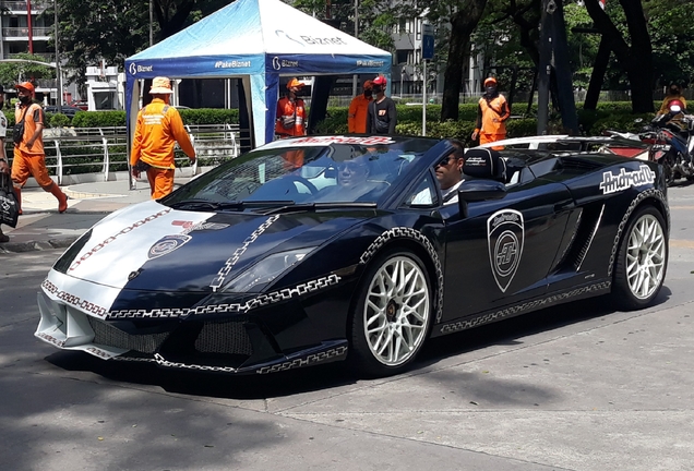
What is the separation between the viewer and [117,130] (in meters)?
35.4

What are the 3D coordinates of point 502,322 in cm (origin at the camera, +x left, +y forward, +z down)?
(-107, 743, 60)

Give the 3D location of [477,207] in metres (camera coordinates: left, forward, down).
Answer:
(-0.77, 6.38, -0.16)

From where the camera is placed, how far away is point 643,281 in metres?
7.66

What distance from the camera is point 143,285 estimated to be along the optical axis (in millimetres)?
5340

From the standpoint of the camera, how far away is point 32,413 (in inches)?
201

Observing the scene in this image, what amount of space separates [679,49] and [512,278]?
6482cm

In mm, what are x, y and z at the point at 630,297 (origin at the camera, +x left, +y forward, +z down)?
(-1991, 7562, 433)

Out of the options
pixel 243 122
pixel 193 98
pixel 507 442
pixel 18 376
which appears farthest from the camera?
pixel 193 98

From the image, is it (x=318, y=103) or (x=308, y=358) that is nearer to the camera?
(x=308, y=358)

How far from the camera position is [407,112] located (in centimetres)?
4078

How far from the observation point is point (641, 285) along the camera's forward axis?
7648 mm

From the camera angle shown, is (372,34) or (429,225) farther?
(372,34)

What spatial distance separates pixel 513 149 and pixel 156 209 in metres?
2.94

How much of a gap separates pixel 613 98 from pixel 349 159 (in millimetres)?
59021

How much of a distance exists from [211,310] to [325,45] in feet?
41.3

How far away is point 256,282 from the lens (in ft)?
17.0

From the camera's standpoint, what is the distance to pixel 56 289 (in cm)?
579

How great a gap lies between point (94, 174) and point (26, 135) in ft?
25.3

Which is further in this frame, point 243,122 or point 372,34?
point 372,34

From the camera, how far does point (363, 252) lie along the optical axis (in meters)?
5.51

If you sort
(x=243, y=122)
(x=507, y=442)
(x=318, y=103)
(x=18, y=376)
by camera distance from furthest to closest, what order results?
(x=243, y=122) > (x=318, y=103) > (x=18, y=376) > (x=507, y=442)

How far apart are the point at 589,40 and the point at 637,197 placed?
65130 mm
